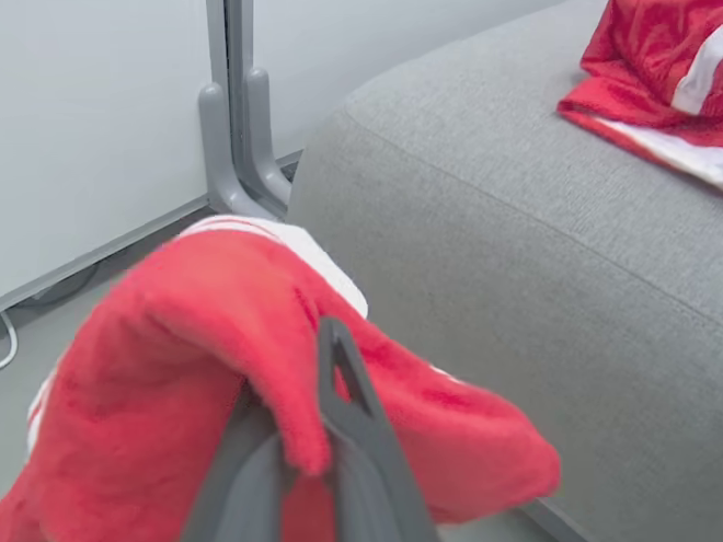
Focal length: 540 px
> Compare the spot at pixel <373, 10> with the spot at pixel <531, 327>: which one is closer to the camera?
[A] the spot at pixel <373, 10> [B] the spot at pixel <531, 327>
B
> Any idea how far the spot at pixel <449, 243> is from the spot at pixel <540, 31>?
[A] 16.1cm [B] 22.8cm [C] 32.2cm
C
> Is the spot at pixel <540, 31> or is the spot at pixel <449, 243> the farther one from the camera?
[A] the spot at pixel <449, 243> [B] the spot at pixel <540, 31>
B
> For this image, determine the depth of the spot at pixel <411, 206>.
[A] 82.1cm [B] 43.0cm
B
